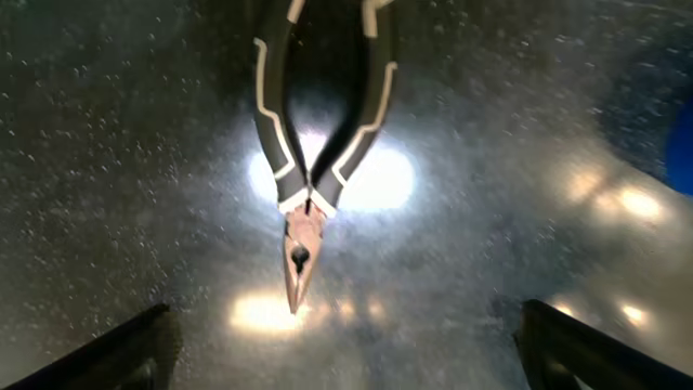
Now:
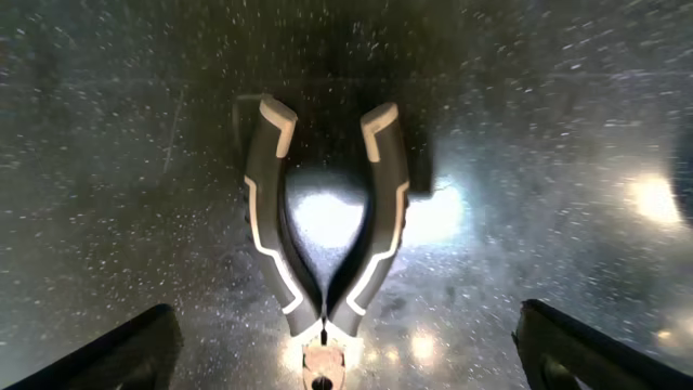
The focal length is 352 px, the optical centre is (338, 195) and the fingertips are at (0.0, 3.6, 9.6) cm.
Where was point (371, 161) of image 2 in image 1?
[368, 38]
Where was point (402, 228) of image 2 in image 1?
[387, 107]
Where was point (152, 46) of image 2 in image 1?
out of view
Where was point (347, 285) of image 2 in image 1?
[332, 159]
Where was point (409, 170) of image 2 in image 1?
[395, 61]
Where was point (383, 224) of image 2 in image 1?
[371, 100]
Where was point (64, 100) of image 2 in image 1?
out of view
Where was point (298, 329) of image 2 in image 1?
[286, 195]
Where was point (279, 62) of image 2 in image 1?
out of view
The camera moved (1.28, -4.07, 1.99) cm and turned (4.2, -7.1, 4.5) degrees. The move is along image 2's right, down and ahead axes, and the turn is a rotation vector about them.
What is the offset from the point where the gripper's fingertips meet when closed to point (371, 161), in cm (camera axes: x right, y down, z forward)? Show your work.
Same point in image 1: (368, 38)
Lens distortion: small
With the camera's turn undone = (368, 38) rotated by (-4.2, 7.1, -4.5) degrees = (400, 62)
Shift in y = 62 − 161 = -99 px
Pixels from centre = 62 − 195 = -133 px
Depth = (focal length × move down − pixels from centre × move ahead) ÷ shift = (352 × (-4.07) − (-133) × 1.99) ÷ (-99) = (-1432.64 − (-264.67)) ÷ (-99) = -1167.97 ÷ (-99) = 11.8 cm
Right of the camera = (x − centre x) × depth ÷ focal length = (371 − 338) × 11.8 ÷ 352 = 1.1 cm
Down from the camera = (y − centre y) × depth ÷ focal length = (161 − 195) × 11.8 ÷ 352 = -1.1 cm
Offset = (right, down, depth) − fingertips = (1.1, -1.1, 11.8) − (0.0, 3.6, 9.6) = (1.1, -4.7, 2.2) cm
Is that point where the fingertips would close? no
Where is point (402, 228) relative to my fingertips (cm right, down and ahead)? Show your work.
Same point in image 1: (387, 107)
Lens distortion: small
With the camera's turn undone = (387, 107) rotated by (-4.2, 7.1, -4.5) degrees = (425, 127)
Shift in y = 127 − 228 = -101 px
Pixels from centre = 127 − 195 = -68 px
Depth = (focal length × move down − pixels from centre × move ahead) ÷ shift = (352 × (-4.07) − (-68) × 1.99) ÷ (-101) = (-1432.64 − (-135.32)) ÷ (-101) = -1297.32 ÷ (-101) = 12.8 cm
Right of the camera = (x − centre x) × depth ÷ focal length = (402 − 338) × 12.8 ÷ 352 = 2.3 cm
Down from the camera = (y − centre y) × depth ÷ focal length = (228 − 195) × 12.8 ÷ 352 = 1.2 cm
Offset = (right, down, depth) − fingertips = (2.3, 1.2, 12.8) − (0.0, 3.6, 9.6) = (2.3, -2.4, 3.2) cm
Is that point where the fingertips would close? no
